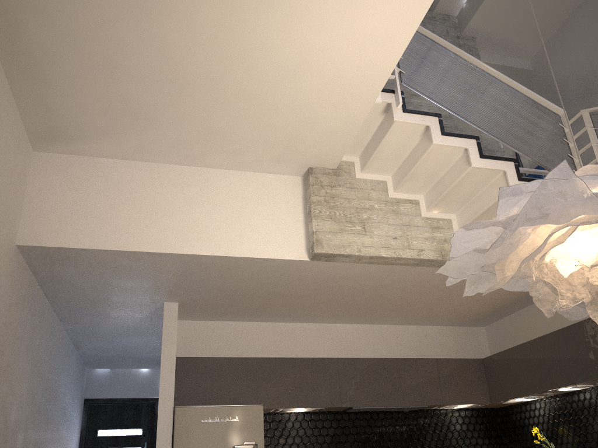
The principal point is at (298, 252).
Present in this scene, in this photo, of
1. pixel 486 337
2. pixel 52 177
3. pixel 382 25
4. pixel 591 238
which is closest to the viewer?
pixel 591 238

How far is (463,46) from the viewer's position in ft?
18.6

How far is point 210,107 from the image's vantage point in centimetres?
375

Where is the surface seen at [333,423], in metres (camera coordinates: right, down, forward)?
(0.38, 1.90, 5.73)

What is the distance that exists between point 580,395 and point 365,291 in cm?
235

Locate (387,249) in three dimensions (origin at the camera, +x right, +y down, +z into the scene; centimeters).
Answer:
(75, -2, 438)

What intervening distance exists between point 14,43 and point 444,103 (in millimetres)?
2966

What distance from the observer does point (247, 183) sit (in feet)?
14.8

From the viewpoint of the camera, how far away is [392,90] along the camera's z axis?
3.95 metres

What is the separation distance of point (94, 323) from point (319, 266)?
281 cm

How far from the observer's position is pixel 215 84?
3.53 metres

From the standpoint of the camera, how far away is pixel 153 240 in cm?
408

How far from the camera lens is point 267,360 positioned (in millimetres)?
5485

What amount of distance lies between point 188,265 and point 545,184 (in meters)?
3.28

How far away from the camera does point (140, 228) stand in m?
4.10

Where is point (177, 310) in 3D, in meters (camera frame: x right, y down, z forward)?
(-1.22, 0.58, 5.17)

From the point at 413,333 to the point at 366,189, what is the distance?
2.58 metres

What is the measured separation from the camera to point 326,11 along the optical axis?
3.03 metres

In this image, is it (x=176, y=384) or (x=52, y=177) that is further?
(x=176, y=384)

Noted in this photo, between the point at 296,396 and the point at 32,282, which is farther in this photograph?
the point at 296,396

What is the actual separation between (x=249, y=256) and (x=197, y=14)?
6.20 ft

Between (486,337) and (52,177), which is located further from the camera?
(486,337)

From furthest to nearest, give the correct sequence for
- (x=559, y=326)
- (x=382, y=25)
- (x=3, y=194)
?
(x=559, y=326) → (x=3, y=194) → (x=382, y=25)
